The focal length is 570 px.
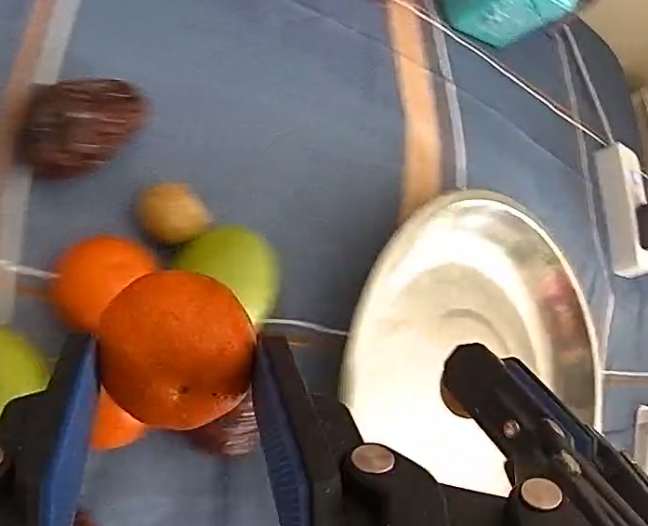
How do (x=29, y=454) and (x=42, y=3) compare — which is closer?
(x=29, y=454)

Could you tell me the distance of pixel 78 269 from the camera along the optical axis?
0.590 ft

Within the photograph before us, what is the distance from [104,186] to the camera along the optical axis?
21.3cm

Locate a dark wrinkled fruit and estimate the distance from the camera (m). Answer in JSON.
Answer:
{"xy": [81, 127], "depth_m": 0.183}

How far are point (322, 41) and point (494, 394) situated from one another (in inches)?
8.28

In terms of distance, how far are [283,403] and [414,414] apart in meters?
0.211

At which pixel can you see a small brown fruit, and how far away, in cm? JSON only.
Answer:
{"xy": [171, 211], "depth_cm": 21.1}

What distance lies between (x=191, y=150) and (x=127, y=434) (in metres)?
0.123

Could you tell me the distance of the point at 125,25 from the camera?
22.8 centimetres

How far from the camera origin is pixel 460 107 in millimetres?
359

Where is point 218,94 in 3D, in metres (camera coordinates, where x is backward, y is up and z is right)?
(-0.251, 0.077, -0.047)

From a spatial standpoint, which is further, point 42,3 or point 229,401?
point 42,3

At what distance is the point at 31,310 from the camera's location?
18.7 centimetres

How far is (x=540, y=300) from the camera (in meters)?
0.364

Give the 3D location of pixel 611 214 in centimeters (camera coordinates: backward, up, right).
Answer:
(-48.5, 3.6, 27.2)

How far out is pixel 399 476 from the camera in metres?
0.080

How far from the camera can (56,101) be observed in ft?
0.587

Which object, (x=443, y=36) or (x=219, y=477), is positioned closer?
(x=219, y=477)

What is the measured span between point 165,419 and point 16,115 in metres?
0.148
